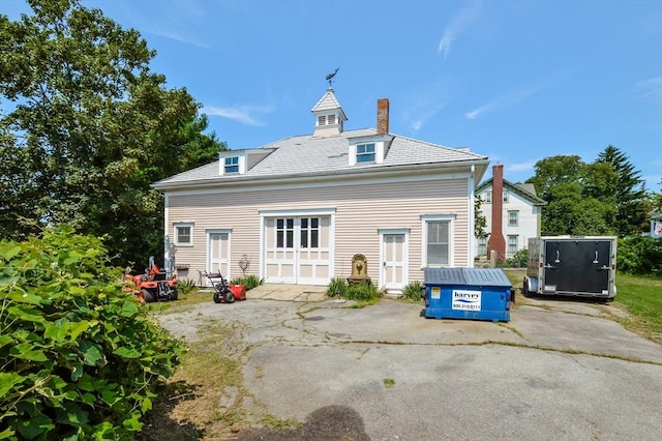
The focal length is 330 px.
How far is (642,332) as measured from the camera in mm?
6715

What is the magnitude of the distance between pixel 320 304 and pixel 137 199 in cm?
1056

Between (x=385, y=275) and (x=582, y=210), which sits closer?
(x=385, y=275)

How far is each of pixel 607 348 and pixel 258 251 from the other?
10293mm

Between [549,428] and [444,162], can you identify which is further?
[444,162]

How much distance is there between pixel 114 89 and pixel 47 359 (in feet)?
61.4

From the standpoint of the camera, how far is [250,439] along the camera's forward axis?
3012mm

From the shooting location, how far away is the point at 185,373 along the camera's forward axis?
4508mm

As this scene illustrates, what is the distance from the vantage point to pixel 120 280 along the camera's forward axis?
2.59 m

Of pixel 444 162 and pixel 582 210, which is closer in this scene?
pixel 444 162

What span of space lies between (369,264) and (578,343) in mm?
6255

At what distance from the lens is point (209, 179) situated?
1314 cm

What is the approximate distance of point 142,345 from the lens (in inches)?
94.6

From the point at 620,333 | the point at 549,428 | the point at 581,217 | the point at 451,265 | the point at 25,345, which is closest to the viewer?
the point at 25,345

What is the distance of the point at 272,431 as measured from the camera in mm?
3146

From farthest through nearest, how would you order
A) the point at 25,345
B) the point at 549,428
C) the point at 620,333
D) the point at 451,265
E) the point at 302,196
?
the point at 302,196, the point at 451,265, the point at 620,333, the point at 549,428, the point at 25,345

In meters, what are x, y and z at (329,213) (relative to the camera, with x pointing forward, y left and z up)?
(11.77, 0.06, 0.24)

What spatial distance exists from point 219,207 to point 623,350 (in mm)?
12500

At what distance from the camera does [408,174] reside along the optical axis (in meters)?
10.9

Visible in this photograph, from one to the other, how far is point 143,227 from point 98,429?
1666 centimetres

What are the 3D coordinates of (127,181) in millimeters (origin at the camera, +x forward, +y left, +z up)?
(15992, 9871, 1884)

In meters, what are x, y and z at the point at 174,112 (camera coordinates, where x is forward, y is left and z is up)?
(16.12, 7.67, 5.29)

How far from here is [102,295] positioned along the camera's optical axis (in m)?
2.06
